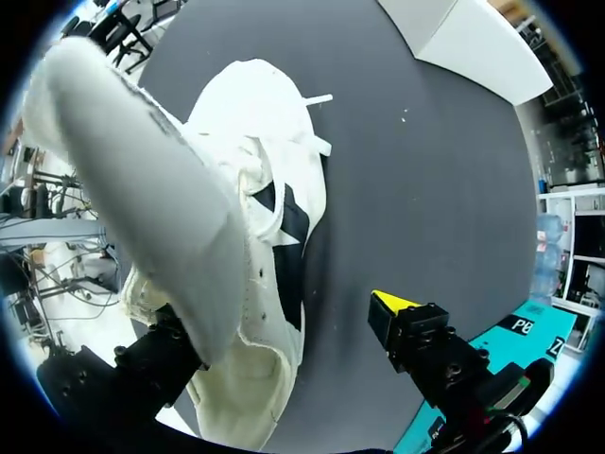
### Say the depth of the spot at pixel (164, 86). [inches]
Approximately 6.5 inches.

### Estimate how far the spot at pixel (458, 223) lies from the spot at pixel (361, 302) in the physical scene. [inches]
Approximately 5.5 inches.

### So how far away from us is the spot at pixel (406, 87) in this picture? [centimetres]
Approximately 17.2 centimetres.

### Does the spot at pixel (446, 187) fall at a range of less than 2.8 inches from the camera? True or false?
False.

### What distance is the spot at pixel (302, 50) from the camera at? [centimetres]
Approximately 16.9 centimetres.

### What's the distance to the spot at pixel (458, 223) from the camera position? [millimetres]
Approximately 173 millimetres.

